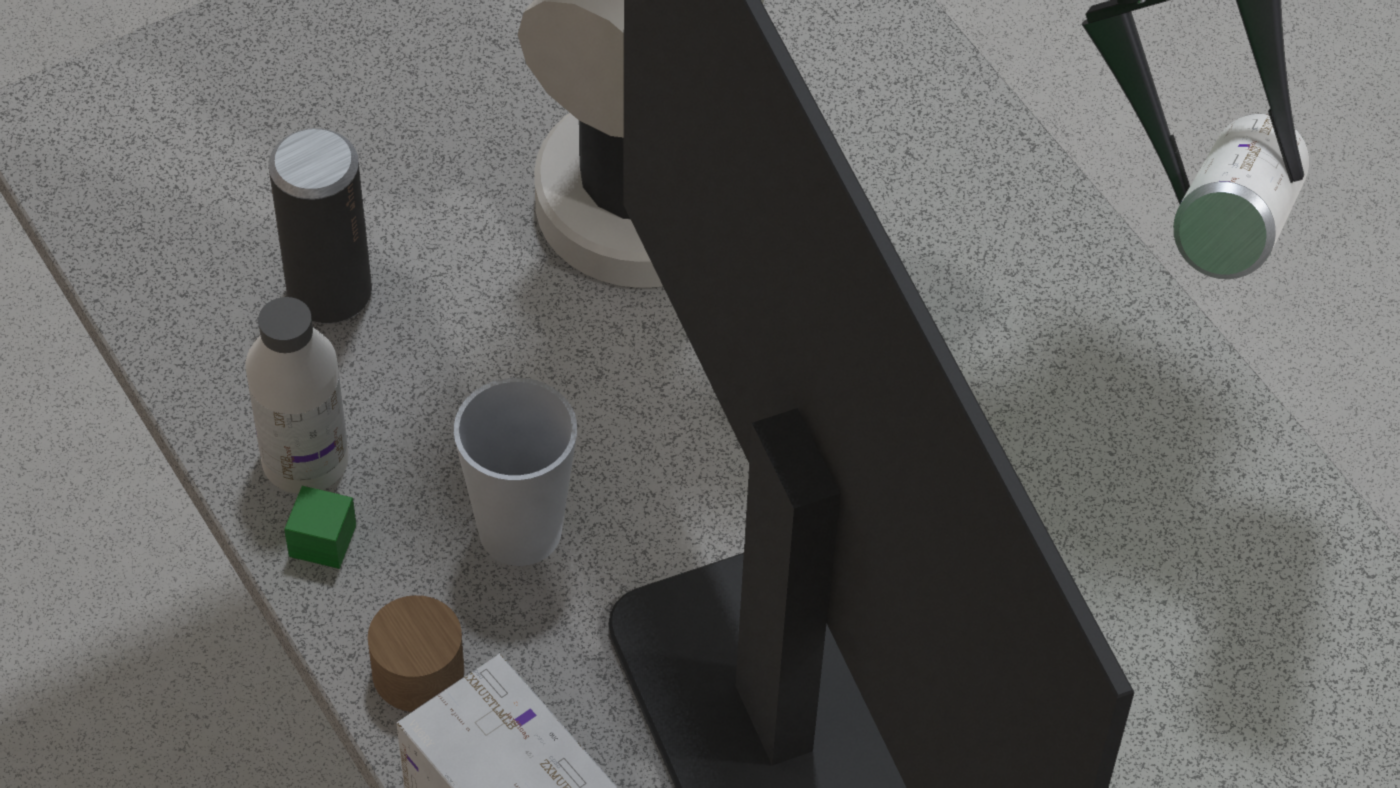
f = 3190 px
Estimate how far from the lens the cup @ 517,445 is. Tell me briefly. Close to 1.87 metres.
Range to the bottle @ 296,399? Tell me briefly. 1.83 metres or so.
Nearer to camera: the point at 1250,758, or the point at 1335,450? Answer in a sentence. The point at 1250,758 is the nearer one.
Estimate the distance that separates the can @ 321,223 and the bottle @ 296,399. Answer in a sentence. The distance is about 0.12 metres.
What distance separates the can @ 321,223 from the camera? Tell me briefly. Somewhere near 1.89 metres.
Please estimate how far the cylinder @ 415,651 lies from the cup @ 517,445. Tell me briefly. About 0.14 metres, straight-line.
